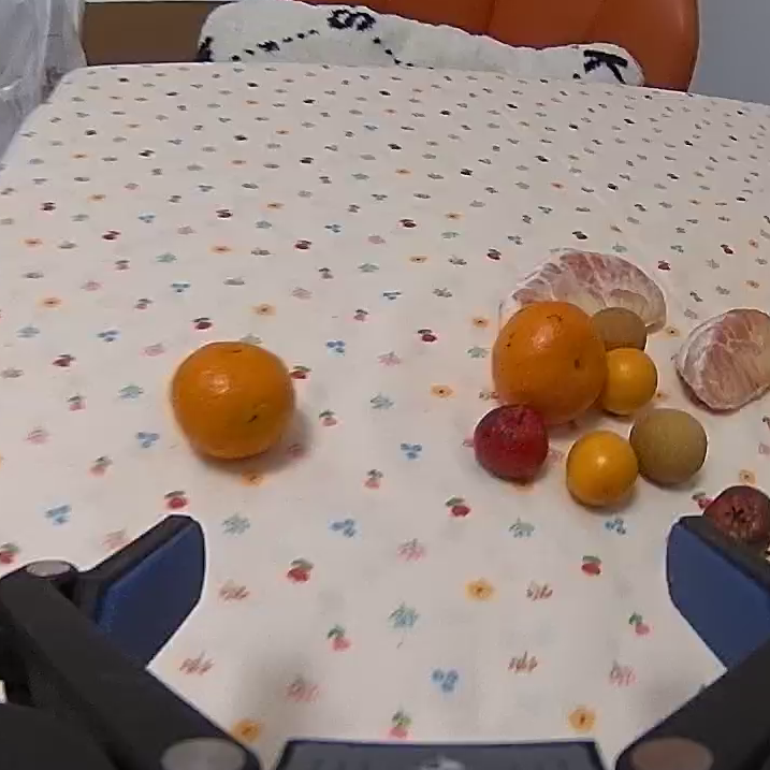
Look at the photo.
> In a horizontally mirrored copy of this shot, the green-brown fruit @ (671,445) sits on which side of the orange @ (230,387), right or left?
left
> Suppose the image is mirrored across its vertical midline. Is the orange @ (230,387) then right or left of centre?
right
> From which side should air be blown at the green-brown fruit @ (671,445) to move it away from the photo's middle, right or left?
left
